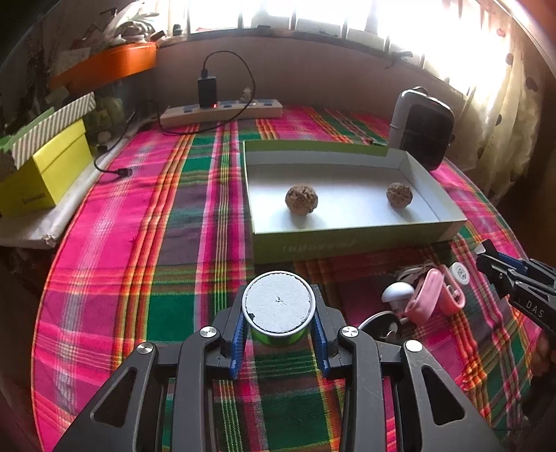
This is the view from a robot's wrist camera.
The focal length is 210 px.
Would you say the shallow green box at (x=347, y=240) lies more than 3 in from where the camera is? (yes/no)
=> Yes
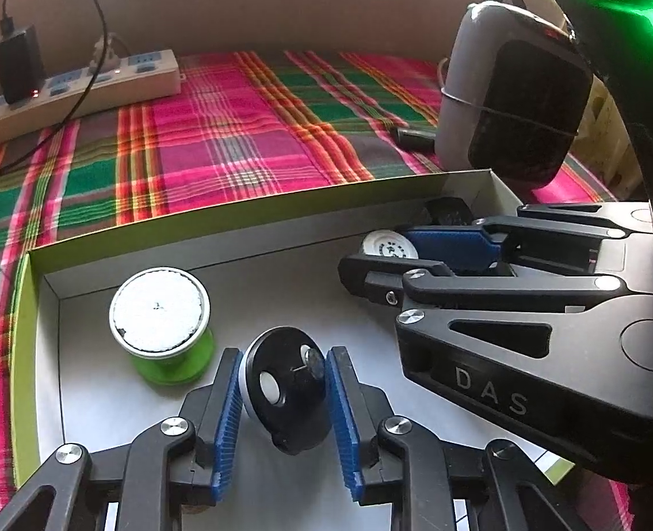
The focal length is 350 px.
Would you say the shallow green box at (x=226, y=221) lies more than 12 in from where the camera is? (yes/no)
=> No
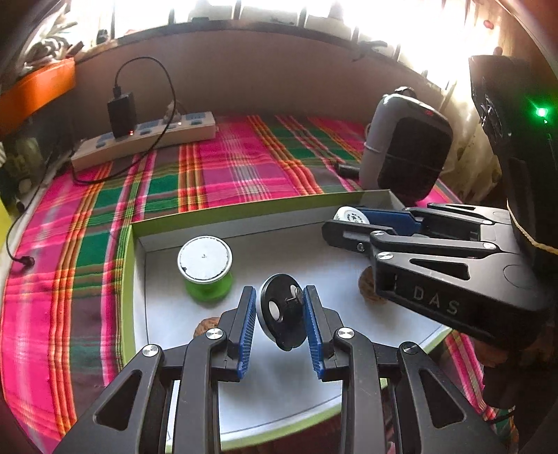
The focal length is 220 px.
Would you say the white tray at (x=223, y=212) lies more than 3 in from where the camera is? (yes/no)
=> Yes
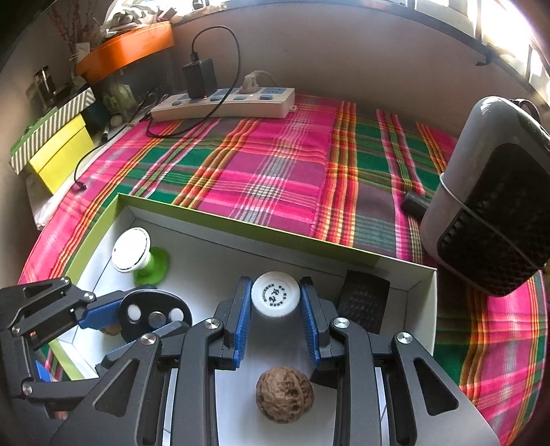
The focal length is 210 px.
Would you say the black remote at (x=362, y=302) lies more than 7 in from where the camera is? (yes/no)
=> No
